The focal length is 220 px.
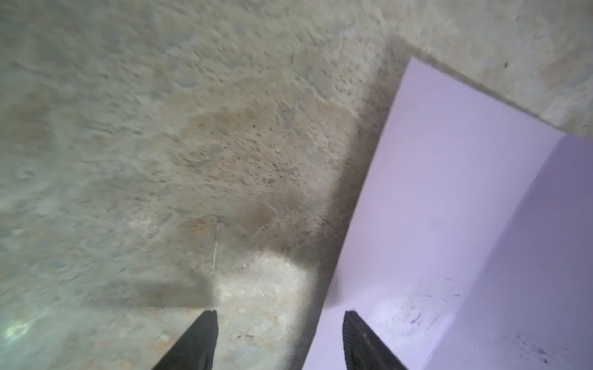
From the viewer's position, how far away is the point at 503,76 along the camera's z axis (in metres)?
0.104

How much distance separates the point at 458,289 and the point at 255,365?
0.430 ft

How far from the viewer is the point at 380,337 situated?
0.135m

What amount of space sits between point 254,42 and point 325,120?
0.035 m

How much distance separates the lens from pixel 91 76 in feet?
0.202

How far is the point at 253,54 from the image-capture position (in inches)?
2.87

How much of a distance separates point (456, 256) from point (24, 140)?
194 mm

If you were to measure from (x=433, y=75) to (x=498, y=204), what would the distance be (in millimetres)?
81

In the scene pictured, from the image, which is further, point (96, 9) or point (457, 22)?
point (457, 22)

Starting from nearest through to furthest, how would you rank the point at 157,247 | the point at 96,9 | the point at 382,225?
the point at 96,9, the point at 157,247, the point at 382,225

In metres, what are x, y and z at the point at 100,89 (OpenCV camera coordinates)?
(-0.060, -0.027, 0.063)

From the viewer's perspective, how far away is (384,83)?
89mm

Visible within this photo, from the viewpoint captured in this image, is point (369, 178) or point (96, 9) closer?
point (96, 9)

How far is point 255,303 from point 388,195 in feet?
0.266

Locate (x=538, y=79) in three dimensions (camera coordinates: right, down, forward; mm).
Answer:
(109, -45, 110)

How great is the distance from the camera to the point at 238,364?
11.5cm

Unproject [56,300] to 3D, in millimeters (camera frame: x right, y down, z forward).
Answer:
(-96, 43, 76)

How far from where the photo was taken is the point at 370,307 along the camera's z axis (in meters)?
0.125

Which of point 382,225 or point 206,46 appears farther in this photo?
point 382,225

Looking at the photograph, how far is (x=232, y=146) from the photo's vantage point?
0.079 metres

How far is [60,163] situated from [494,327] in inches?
8.89

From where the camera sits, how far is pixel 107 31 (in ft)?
0.197

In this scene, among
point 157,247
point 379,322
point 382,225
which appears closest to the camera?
point 157,247
